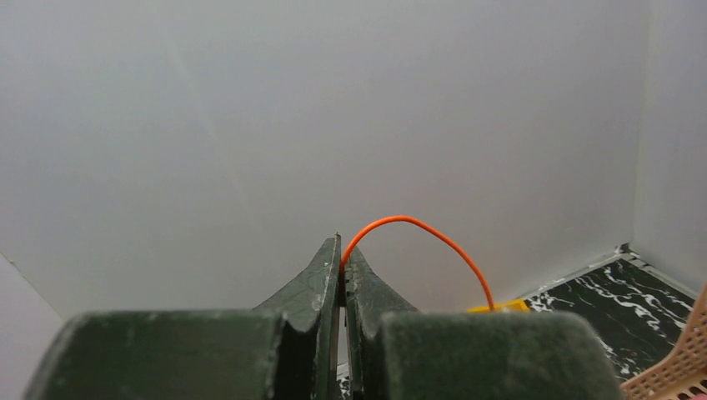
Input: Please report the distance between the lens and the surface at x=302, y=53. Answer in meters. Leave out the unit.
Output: 0.572
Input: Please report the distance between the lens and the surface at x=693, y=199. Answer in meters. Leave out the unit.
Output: 0.701
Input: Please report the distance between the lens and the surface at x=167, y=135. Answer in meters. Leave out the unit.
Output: 0.576
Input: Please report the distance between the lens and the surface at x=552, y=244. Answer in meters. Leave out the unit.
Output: 0.837
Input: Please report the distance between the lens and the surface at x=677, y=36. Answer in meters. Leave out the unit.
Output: 0.630
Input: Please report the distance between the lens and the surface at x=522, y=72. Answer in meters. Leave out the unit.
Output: 0.660
